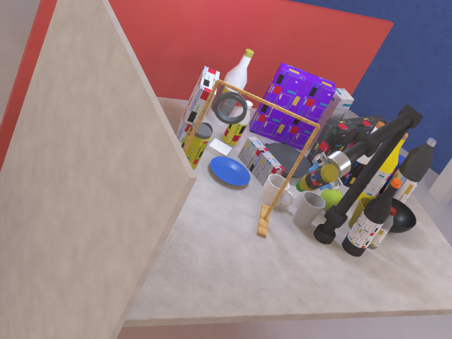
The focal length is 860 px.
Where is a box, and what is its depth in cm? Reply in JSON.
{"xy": [295, 99], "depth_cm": 306.3}
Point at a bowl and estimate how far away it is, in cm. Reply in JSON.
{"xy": [289, 159], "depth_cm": 309.3}
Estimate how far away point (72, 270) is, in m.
2.435
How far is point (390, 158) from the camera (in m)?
2.976
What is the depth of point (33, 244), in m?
2.720
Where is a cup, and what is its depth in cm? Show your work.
Pixel: (308, 209)
Endpoints: (294, 224), (318, 195)
Size in pixels = sqrt((318 - 294)^2 + (224 - 195)^2) = 38 px
True size: about 12.4 cm
Distance = focal length * true size / size in pixels = 860 * 12.4 / 38 = 280.6 cm
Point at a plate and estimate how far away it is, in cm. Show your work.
Pixel: (229, 171)
Endpoints: (210, 161), (249, 180)
Size in pixels = sqrt((249 - 210)^2 + (180 - 161)^2) = 43 px
True size: about 14.4 cm
Distance = focal length * true size / size in pixels = 860 * 14.4 / 43 = 288.0 cm
